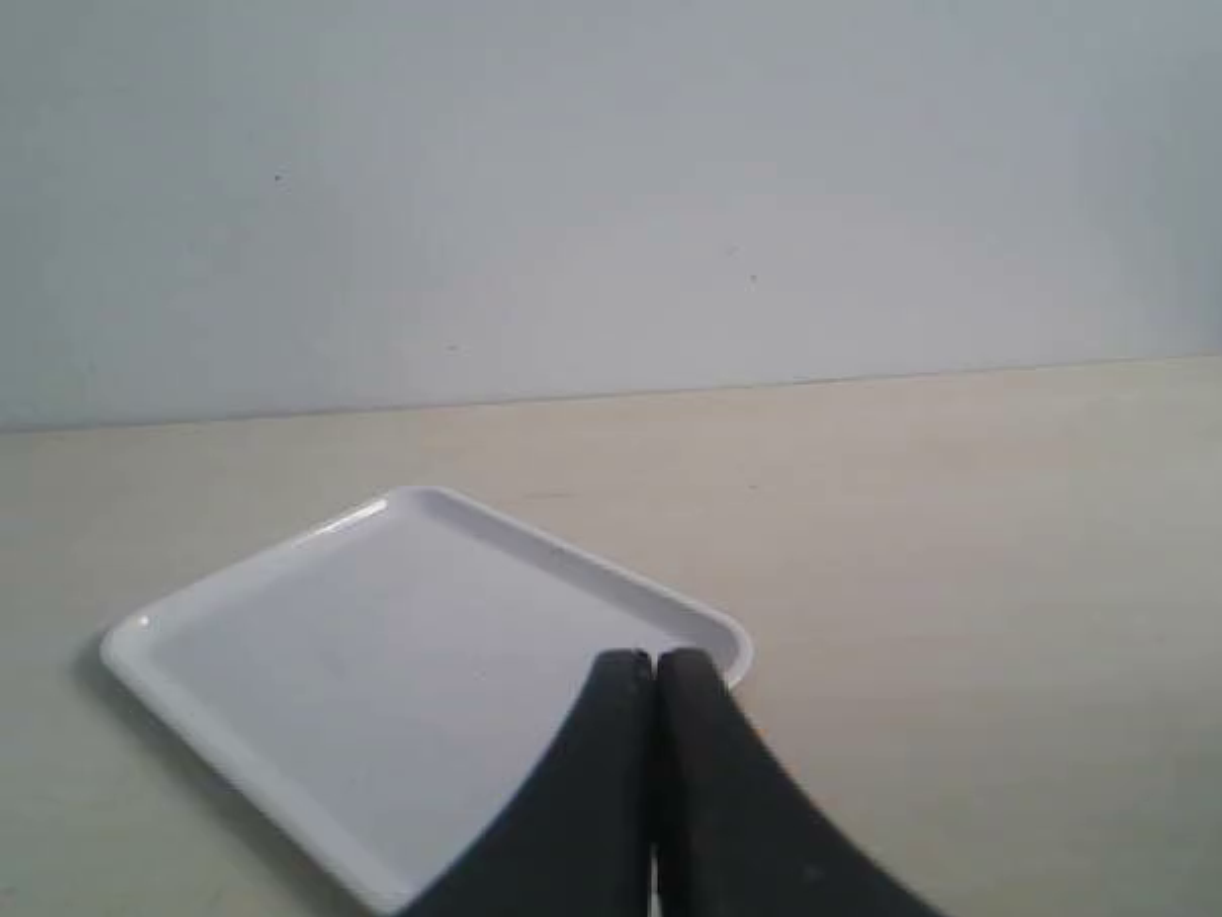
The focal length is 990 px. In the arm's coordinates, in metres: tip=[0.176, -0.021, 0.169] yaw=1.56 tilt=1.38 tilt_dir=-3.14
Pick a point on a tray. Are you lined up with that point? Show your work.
Tray: at (367, 648)
Where the gripper would land if lowered straight down: below the image
Offset right in the image ≈ -0.142 m
Offset up in the image ≈ 0.265 m
Image right, in the arm's axes = (cos(yaw), sin(yaw)) = (cos(1.56), sin(1.56)) = (0.011, 1.000)
Image up, in the arm's axes = (-sin(yaw), cos(yaw)) = (-1.000, 0.011)
Move = offset right × image right + offset up × image up = -0.142 × (0.011, 1.000) + 0.265 × (-1.000, 0.011) = (-0.267, -0.139) m
Goal = tip + move = (0.176, -0.021) + (-0.267, -0.139) = (-0.091, -0.160) m
Distance to move = √((-0.267)² + (-0.139)²) = 0.301 m
Lined up (within 0.02 m)? 0.301 ≥ 0.02, so no
